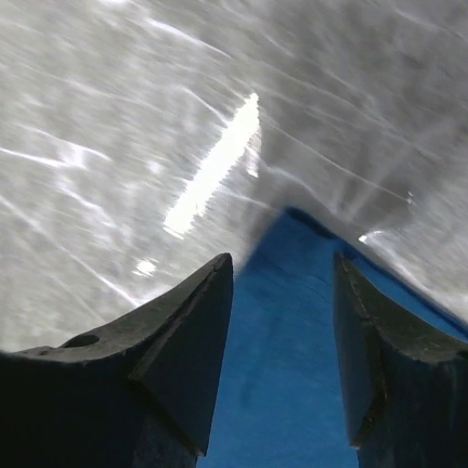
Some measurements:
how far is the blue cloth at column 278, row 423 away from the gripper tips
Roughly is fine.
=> 0.11 metres
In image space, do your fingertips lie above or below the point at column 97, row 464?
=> above
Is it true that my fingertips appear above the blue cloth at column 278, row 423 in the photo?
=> yes
